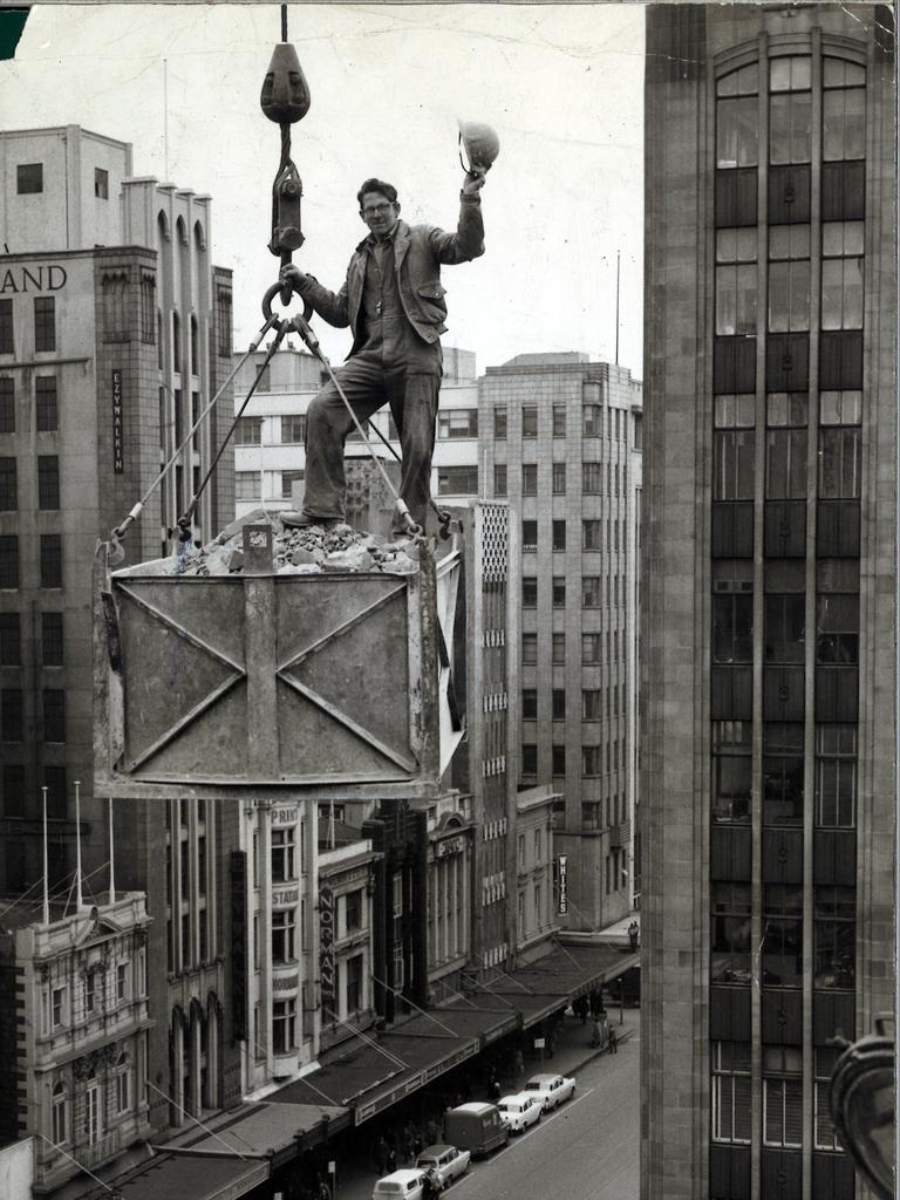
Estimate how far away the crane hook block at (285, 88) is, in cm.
1080.5
